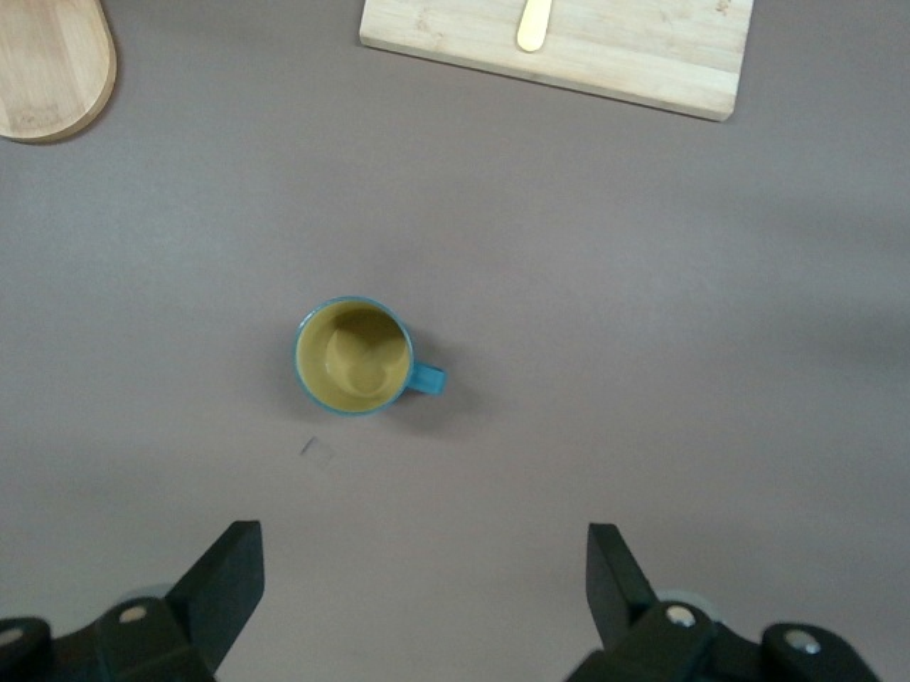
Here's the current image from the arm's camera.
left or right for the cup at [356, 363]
It's left for the cup at [356, 363].

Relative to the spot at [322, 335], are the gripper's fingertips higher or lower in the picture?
The gripper's fingertips are lower in the picture.

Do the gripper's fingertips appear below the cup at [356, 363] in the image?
Yes.

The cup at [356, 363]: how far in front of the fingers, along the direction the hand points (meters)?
Looks like 0.307 meters.

